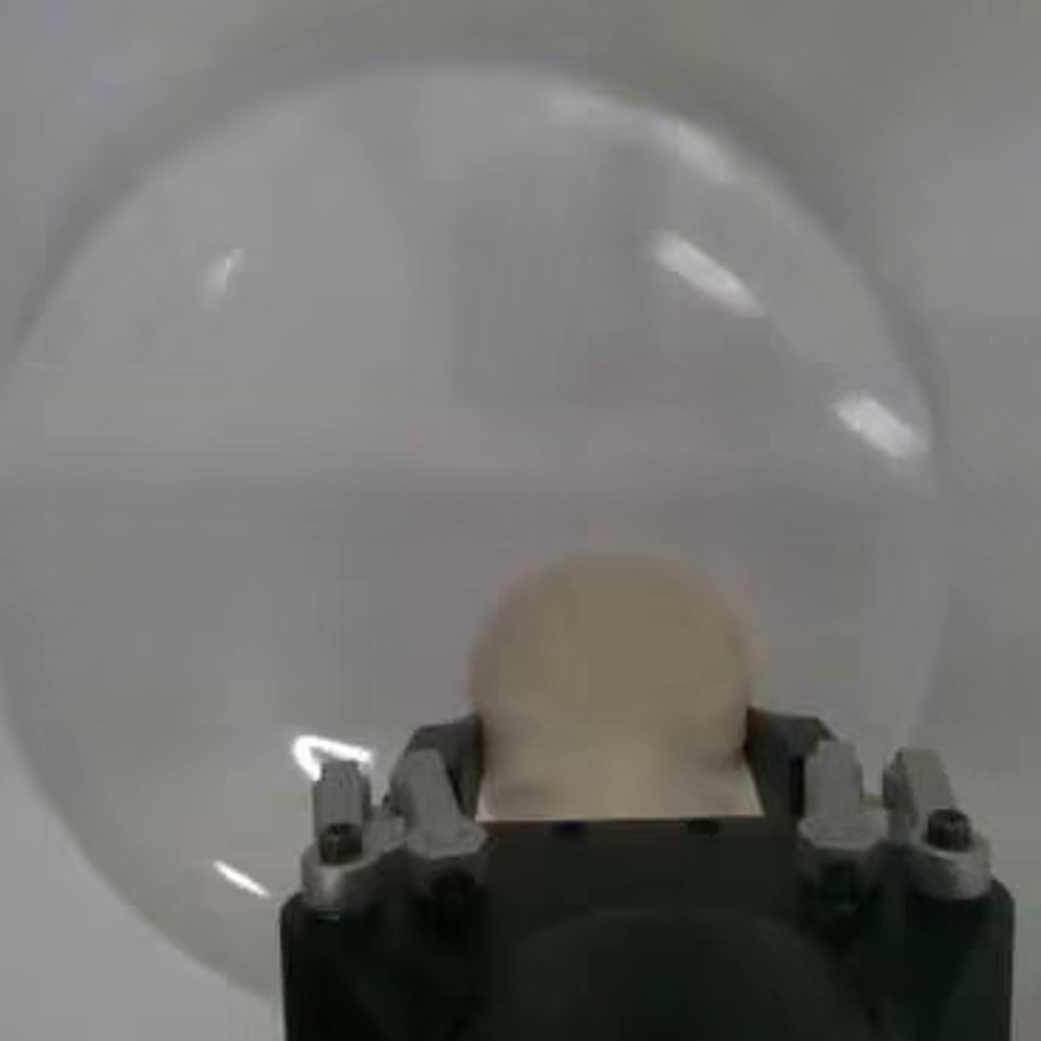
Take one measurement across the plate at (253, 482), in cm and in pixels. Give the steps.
True size: about 31.8 cm
Opposite edges: (0, 642), (887, 324)
Size in the image = sqrt((887 - 0)^2 + (642 - 324)^2) = 942 px
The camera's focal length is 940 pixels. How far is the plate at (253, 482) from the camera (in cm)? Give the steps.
Distance from the camera = focal length * true size / size in the image = 940 * 31.8 / 942 = 31.7 cm
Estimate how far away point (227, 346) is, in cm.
31.5
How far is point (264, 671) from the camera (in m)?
0.320
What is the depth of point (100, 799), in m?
0.303
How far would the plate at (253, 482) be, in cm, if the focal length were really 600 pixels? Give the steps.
Distance from the camera = focal length * true size / size in the image = 600 * 31.8 / 942 = 20.3 cm
